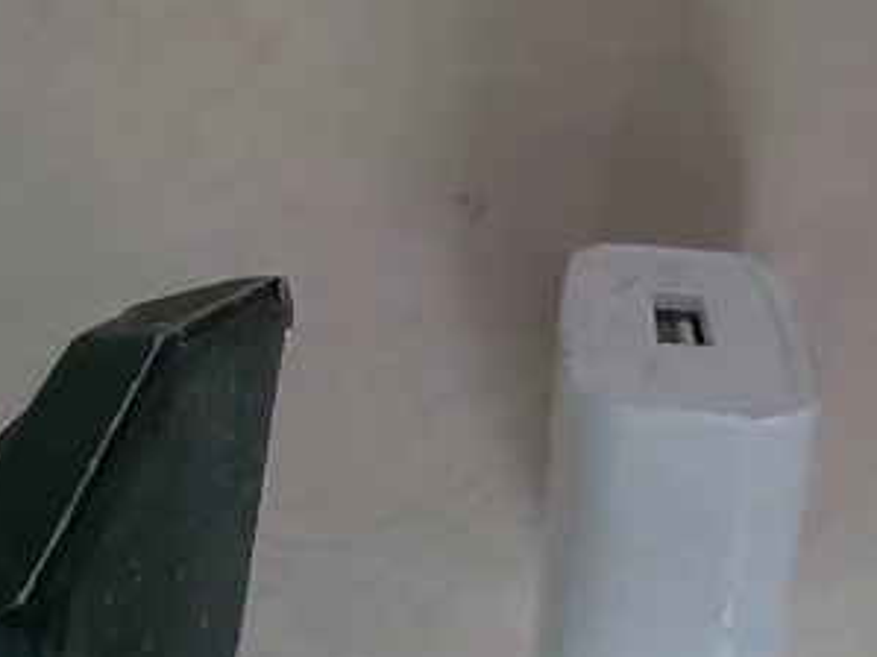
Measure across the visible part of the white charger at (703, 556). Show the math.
Real size ≈ 2.5 cm
Edge pixels: (547, 544), (795, 564)
Size in pixels = sqrt((795 - 547)^2 + (564 - 544)^2) = 249 px
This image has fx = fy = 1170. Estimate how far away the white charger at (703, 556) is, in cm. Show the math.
Depth = focal length * real size / size in pixels = 1170 * 2.5 / 249 = 11.7 cm
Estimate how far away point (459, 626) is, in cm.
16.8
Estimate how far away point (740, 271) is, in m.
0.13
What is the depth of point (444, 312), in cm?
15.2
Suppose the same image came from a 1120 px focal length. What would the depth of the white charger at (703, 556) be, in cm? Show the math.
Depth = focal length * real size / size in pixels = 1120 * 2.5 / 249 = 11.2 cm
